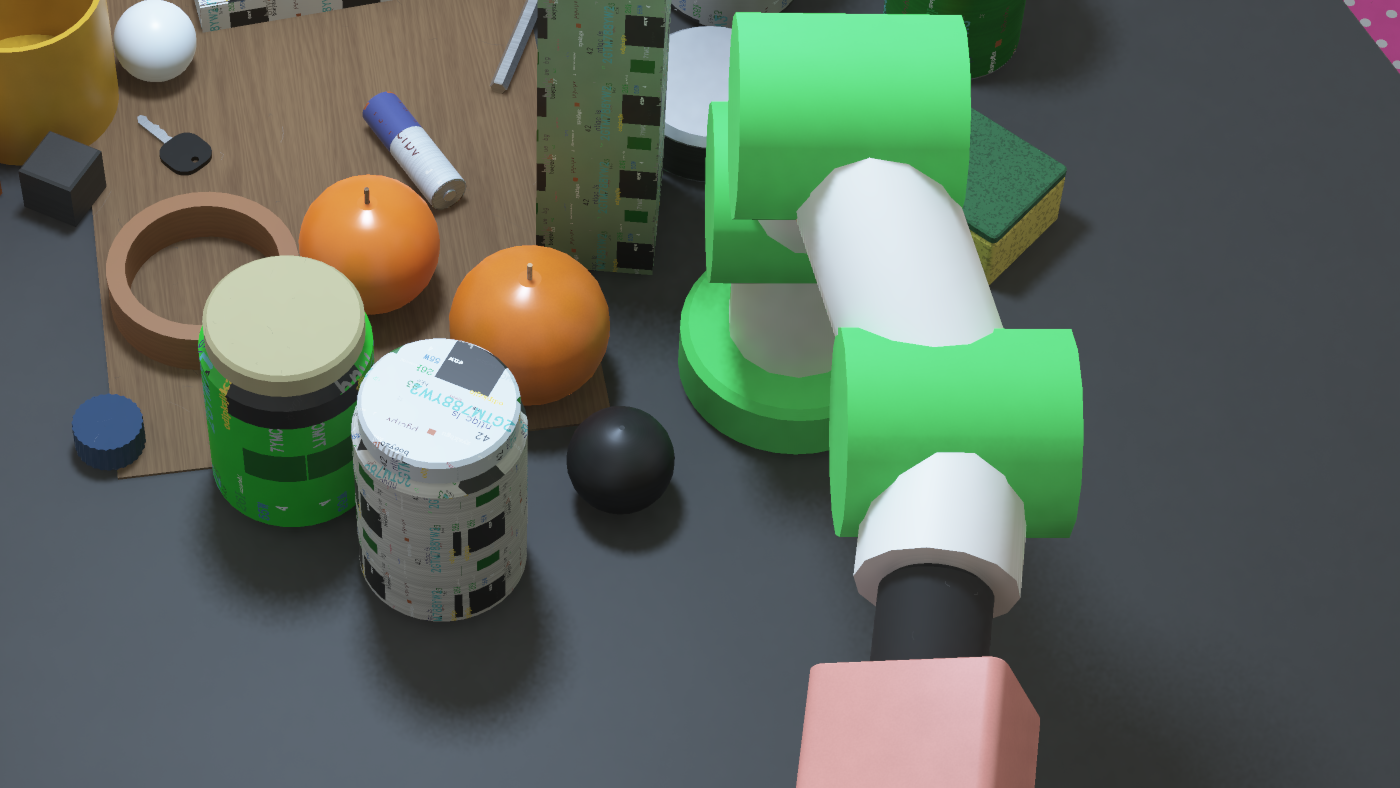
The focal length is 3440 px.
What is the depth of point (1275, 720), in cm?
159.5
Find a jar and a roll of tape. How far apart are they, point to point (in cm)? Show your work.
Jar: at (284, 388), depth: about 154.6 cm
Roll of tape: at (170, 230), depth: about 172.8 cm
Difference across the image: about 11.2 cm
Depth difference = 172.8 - 154.6 = 18.2 cm
Total distance = sqrt(difference across the image^2 + depth difference^2) = sqrt(11.2^2 + 18.2^2) = 21.4 cm
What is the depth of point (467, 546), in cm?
155.6
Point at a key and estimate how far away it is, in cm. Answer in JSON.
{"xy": [179, 149], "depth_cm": 177.0}
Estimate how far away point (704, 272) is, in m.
1.702
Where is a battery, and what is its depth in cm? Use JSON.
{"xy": [414, 150], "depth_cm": 175.4}
